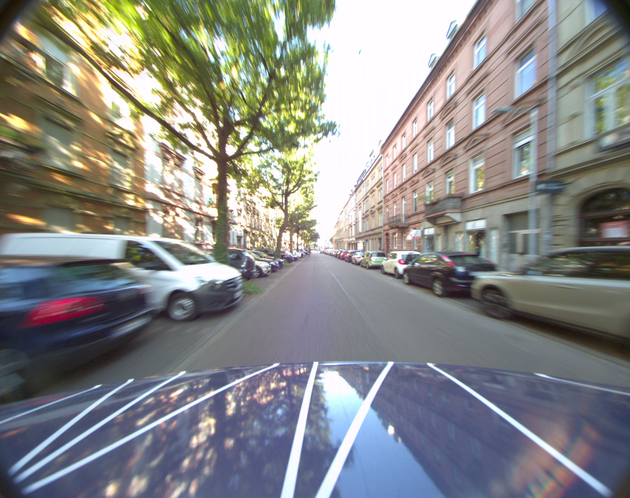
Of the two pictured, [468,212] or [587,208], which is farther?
[468,212]

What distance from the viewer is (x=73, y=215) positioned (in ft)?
31.5

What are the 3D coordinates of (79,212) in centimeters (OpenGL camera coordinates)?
(-1049, 170, -979)

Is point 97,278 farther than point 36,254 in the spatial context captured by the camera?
No

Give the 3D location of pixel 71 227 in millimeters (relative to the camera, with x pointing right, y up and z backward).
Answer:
(-10648, 1030, -9613)

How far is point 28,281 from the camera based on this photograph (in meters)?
2.35

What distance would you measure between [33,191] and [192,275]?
8.63m

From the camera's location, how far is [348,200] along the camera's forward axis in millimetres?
61221

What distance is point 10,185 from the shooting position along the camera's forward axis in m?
6.96

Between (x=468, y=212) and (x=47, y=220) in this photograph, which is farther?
(x=468, y=212)

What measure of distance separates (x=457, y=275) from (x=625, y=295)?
12.0 feet

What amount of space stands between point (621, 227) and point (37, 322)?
13.7m

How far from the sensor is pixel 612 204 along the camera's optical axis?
786cm

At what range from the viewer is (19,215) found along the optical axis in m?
7.82

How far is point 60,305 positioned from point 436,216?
17.3 m

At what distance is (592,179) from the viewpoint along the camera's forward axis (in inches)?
297

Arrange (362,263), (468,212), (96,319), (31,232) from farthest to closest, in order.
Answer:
(362,263) → (468,212) → (31,232) → (96,319)

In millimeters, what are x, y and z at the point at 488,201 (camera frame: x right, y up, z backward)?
(9468, 2751, -12173)

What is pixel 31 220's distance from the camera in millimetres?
8153

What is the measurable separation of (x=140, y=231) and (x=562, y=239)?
20.6 m

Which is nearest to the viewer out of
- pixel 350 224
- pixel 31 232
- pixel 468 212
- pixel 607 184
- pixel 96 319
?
pixel 96 319

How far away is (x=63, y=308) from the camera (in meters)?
2.42

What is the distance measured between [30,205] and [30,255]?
5.83 meters
